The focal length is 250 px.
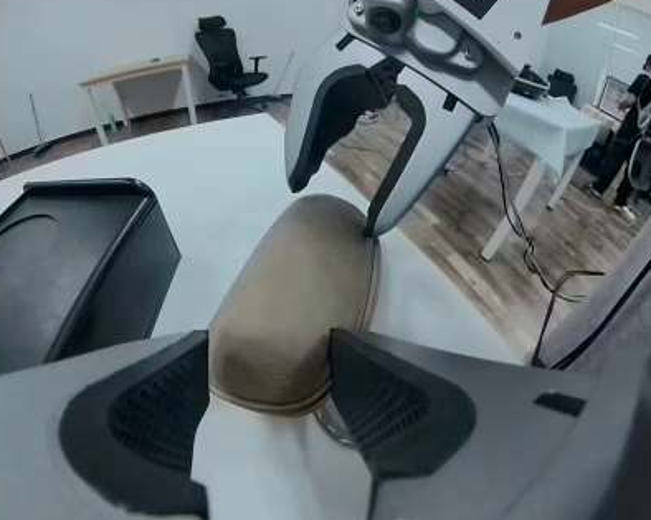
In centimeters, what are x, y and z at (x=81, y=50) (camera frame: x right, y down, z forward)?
(-256.6, -221.1, 126.6)

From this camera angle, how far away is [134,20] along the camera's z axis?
54.24 inches

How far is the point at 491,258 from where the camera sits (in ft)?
4.409

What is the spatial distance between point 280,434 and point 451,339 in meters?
0.134

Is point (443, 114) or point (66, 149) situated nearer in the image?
point (443, 114)

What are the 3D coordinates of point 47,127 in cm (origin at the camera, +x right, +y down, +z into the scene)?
(-334.1, -148.5, 157.4)

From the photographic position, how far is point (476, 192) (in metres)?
1.783

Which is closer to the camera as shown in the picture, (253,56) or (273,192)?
(273,192)

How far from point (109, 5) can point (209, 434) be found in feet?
11.632

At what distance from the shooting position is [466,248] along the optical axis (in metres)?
1.386

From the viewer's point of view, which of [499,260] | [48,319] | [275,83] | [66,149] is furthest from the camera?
[275,83]

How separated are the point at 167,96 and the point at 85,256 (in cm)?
335.6

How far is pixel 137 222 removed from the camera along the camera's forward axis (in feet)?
0.404

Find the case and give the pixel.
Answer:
[298, 302]

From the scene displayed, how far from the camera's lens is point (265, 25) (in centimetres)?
212.0

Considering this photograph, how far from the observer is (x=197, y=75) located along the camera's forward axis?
7.200ft

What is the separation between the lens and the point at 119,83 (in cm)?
177.0

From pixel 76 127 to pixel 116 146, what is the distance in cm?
331.5
